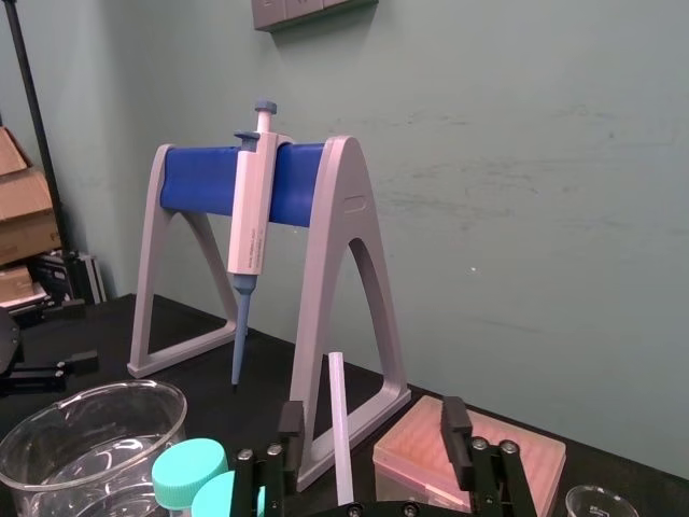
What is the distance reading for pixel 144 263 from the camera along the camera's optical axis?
1.632ft

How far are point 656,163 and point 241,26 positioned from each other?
77.6 centimetres

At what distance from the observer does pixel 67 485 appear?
0.20 m

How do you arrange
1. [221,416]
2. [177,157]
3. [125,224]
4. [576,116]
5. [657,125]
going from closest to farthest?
[221,416] → [177,157] → [657,125] → [576,116] → [125,224]

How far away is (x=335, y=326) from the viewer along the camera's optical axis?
897 mm

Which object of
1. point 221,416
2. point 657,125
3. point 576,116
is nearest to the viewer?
point 221,416

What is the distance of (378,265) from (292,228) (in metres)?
0.55

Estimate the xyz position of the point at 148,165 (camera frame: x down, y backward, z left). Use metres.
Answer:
(-0.284, -1.196, 0.569)

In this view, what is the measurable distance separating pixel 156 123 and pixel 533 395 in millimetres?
1095

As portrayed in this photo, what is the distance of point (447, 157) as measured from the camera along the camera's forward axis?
2.206 ft

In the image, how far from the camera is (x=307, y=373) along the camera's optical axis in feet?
1.08

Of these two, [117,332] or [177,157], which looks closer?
[177,157]

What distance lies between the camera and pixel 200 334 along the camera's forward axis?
0.64 meters

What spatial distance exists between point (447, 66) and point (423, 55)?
0.04 meters

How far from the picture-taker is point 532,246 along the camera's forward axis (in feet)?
2.06

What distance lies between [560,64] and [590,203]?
0.614ft

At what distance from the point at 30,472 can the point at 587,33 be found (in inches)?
27.17

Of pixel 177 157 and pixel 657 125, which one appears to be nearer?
pixel 177 157

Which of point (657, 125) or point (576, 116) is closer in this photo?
point (657, 125)

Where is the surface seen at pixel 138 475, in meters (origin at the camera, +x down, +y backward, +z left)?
(0.107, -0.213, 0.107)

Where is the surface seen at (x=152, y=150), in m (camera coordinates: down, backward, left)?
(-0.318, -1.165, 0.543)

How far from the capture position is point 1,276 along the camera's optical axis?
1443 millimetres

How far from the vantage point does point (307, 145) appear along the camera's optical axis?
0.35 metres
